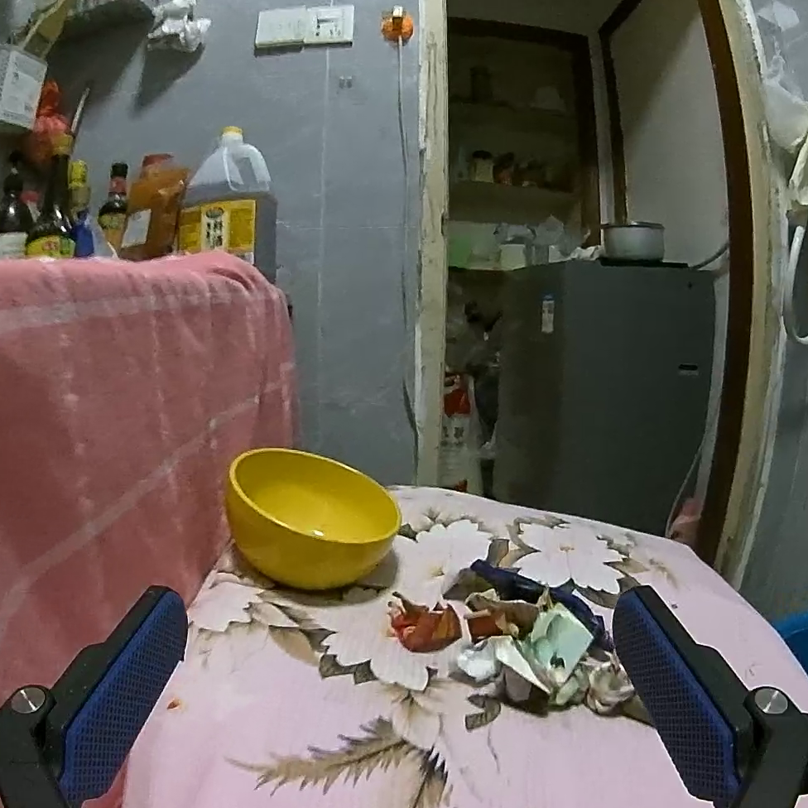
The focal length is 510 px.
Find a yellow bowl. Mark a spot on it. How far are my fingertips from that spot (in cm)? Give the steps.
Where the fingertips would meet: at (393, 577), depth ≈ 13.1 cm
Yellow bowl: at (310, 494), depth ≈ 45.2 cm
Ahead = object depth − fingertip depth = 45.2 − 13.1 = 32.1 cm
Right of the fingertips ≈ -7.4 cm
Down from the fingertips ≈ 0.9 cm
Distance = √(ahead² + right² + down²) = √(32.1² + (-7.4)² + 0.9²) = 33.0 cm
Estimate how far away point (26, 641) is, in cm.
15.7
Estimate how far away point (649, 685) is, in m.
0.09
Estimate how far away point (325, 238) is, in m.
0.77
